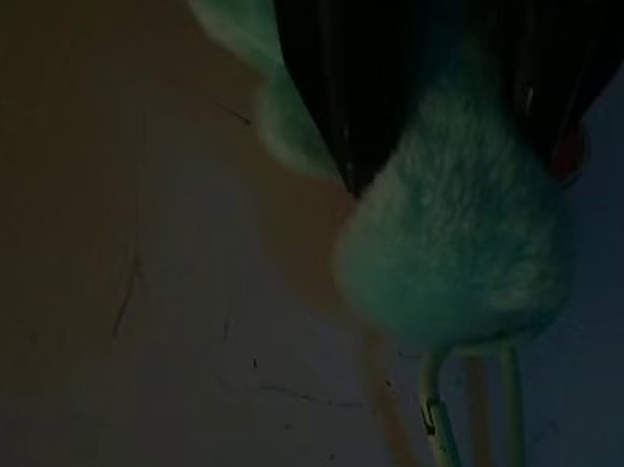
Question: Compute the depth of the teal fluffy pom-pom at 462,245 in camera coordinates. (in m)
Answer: 0.079m

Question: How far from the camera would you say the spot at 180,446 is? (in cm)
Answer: 11.2cm

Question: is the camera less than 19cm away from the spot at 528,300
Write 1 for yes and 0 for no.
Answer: 1

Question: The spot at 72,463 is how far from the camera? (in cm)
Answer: 11.1cm

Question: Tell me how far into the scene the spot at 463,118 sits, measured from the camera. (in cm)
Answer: 8.0cm

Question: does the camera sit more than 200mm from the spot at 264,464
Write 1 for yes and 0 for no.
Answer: 0

